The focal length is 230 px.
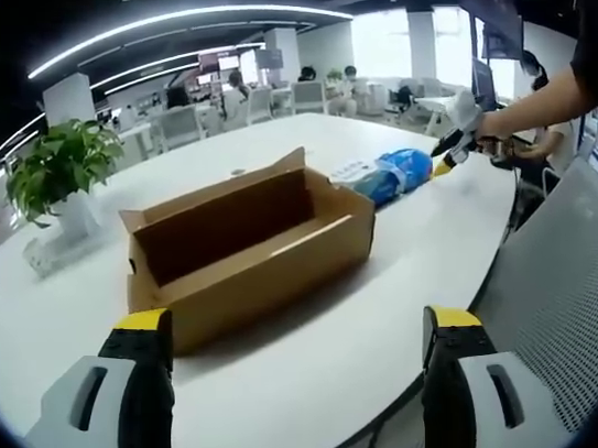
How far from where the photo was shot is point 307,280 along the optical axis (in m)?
0.26

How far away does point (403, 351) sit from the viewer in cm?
20.0

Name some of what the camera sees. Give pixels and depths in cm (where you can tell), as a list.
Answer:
- opened shoe box (245, 247): 36.1 cm
- potted green plant (61, 164)

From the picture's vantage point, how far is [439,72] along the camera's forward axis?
131.44 inches

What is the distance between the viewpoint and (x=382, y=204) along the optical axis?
0.42 metres

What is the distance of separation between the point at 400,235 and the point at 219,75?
379.5 centimetres

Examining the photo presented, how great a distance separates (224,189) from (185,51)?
659.0cm

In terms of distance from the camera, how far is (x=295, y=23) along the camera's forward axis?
452.0 cm

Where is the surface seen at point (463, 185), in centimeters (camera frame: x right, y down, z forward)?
(39.1, -8.5, 45.0)

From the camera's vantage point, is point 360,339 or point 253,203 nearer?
point 360,339

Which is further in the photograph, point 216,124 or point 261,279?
point 216,124

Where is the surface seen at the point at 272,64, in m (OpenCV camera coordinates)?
(-0.441, -2.727, 3.310)

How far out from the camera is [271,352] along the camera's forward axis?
0.719 ft

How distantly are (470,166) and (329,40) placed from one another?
251.57 inches

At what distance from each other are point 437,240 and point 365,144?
1.562ft

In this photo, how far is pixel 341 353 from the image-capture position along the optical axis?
0.21 meters

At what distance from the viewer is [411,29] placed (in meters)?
3.22
